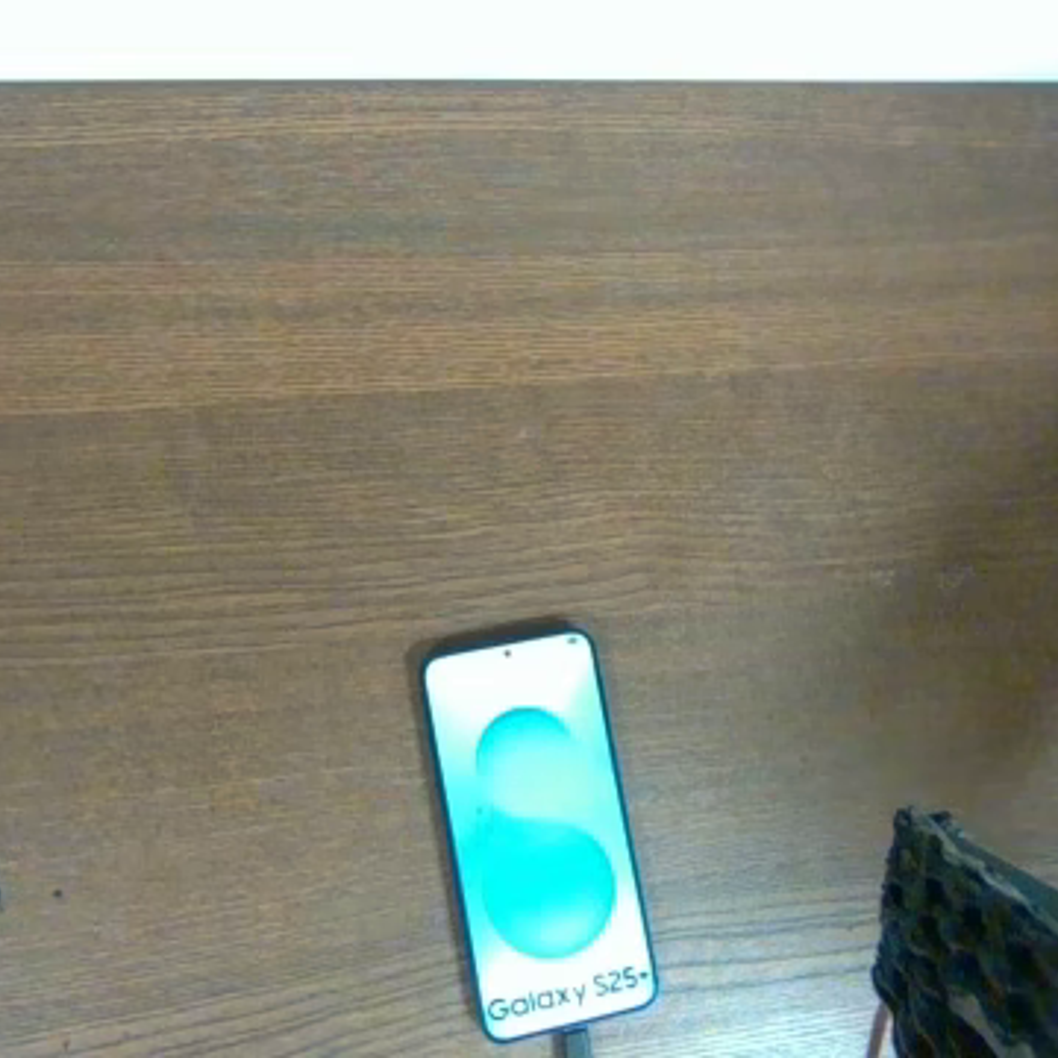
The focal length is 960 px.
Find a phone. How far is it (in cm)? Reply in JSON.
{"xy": [553, 915], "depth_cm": 39.2}
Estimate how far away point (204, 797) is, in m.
0.384
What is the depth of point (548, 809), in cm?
39.7
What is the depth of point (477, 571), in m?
0.415
